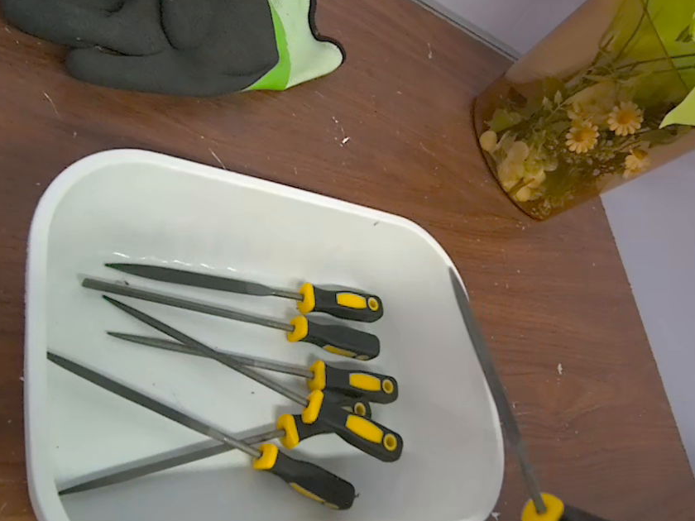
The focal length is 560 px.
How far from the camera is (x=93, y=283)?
25.5 centimetres

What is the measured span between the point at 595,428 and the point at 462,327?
10.76 inches

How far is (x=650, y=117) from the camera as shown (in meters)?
0.481

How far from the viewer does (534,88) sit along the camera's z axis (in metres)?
0.541

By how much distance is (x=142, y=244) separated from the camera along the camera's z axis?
272 mm

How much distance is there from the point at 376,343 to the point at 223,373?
0.324 feet

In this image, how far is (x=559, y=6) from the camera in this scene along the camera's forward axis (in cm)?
69.3

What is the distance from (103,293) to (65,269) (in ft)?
0.065

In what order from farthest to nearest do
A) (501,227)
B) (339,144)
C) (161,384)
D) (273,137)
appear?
(501,227) > (339,144) > (273,137) > (161,384)

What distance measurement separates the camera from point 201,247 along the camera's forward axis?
0.291 metres

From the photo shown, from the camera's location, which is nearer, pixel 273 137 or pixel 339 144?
pixel 273 137

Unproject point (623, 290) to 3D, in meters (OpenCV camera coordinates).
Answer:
(0.319, 0.037, 0.684)

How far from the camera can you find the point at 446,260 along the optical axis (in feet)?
1.114

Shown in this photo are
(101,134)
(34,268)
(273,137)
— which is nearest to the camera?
(34,268)

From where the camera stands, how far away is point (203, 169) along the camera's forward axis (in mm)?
243

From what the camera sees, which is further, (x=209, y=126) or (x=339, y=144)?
(x=339, y=144)

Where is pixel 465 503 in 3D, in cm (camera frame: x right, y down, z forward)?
(6.0, 11.9, 28.8)

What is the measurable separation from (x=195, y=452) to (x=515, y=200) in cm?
42.0

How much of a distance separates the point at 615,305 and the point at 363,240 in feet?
1.440

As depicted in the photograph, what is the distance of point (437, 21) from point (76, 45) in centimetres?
41.3

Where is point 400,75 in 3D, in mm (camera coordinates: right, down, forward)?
(46, -154, 525)

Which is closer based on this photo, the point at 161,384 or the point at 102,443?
the point at 102,443

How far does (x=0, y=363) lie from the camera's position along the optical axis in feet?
0.720
